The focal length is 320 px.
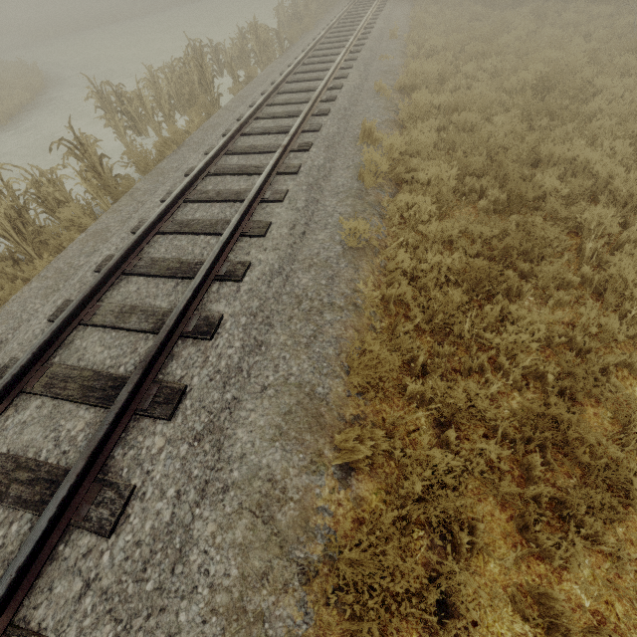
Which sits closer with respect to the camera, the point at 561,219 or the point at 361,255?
the point at 361,255

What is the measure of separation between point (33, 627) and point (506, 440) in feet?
13.9

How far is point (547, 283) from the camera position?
4363mm

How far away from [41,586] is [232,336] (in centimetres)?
254

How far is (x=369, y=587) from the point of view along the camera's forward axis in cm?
257

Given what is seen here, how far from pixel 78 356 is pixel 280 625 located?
3.57m

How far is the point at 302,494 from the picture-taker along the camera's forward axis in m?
2.79

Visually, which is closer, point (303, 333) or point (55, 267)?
point (303, 333)

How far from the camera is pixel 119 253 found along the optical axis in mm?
4812

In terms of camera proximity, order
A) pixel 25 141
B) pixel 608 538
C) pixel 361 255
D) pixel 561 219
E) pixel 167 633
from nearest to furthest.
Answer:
pixel 167 633, pixel 608 538, pixel 361 255, pixel 561 219, pixel 25 141

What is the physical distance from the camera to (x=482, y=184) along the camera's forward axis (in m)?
5.98

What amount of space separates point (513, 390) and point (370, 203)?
3.70 m

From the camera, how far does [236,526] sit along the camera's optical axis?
2.67 metres

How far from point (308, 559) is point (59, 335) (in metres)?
3.91

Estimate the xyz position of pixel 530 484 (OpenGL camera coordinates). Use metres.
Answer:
(1.98, -1.55, -2.98)

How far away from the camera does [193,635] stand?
2.27 m

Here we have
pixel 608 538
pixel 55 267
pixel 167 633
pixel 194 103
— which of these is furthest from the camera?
pixel 194 103

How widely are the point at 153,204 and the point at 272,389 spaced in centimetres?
484

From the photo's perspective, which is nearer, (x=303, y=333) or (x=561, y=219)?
(x=303, y=333)

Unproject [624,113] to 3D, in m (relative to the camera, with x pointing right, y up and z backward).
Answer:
(6.30, 4.21, -6.56)

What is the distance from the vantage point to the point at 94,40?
3117cm

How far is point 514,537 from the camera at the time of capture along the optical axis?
9.27 feet

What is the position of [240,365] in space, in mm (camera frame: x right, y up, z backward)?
(-886, -536, -3611)
